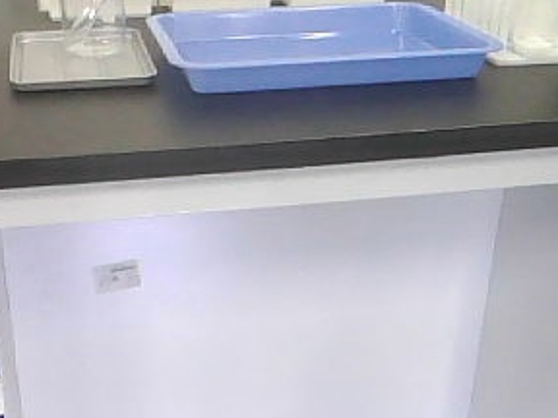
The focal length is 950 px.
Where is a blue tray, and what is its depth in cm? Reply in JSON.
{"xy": [438, 57], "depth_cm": 90.5}
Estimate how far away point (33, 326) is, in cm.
123.2
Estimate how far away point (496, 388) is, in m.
1.344
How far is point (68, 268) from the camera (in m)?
1.201
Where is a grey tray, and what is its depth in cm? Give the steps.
Position in the image: (41, 66)
Endpoints: (10, 61), (149, 58)
Size in pixels = sqrt((149 - 10)^2 + (61 - 58)^2) = 139 px
Actual size: about 14.7 cm
Distance = focal length * actual size / size in pixels = 950 * 14.7 / 139 = 100.5 cm
